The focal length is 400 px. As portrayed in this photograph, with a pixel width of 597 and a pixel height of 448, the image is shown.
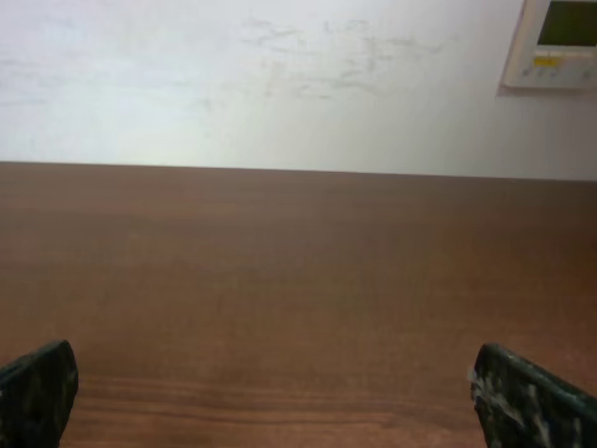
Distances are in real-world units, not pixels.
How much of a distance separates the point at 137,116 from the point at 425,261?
1.456 ft

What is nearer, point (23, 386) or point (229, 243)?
point (23, 386)

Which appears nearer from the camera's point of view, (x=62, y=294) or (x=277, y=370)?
(x=277, y=370)

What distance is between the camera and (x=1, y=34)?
509 millimetres

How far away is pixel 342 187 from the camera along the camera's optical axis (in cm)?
59.8

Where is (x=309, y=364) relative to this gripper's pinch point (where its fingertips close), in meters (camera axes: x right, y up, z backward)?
(0.014, -0.073, -0.217)

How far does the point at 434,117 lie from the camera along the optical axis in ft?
2.004

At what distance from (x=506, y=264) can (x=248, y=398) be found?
1.058ft

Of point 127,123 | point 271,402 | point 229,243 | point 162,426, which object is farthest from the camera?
point 127,123

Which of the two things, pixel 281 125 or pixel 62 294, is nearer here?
pixel 62 294

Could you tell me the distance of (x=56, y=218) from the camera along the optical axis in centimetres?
46.7

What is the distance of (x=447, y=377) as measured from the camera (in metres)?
0.311

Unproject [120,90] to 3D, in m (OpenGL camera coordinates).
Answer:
(-0.254, 0.190, -0.557)

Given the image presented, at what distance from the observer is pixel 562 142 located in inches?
25.40

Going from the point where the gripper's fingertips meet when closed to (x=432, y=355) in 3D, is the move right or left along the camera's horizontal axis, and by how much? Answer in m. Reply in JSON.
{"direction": "right", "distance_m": 0.113}

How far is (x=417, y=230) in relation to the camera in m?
0.504

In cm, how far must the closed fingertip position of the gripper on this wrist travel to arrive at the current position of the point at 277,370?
22.3

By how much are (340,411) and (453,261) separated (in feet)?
0.777

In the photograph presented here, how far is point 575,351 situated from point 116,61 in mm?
613

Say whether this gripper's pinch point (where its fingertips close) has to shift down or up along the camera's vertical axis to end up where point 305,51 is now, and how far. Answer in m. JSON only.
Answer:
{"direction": "up", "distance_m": 0.270}

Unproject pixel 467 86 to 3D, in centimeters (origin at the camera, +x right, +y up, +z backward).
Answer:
(24.1, 19.7, -59.1)

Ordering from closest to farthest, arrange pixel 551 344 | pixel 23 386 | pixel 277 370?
pixel 23 386 → pixel 277 370 → pixel 551 344

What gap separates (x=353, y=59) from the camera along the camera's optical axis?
560 millimetres

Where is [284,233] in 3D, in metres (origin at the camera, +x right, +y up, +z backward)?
(-0.017, -0.011, -0.476)

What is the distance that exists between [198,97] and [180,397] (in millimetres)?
426

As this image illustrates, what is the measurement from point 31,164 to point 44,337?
1.312 feet

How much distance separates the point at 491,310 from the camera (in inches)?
15.09
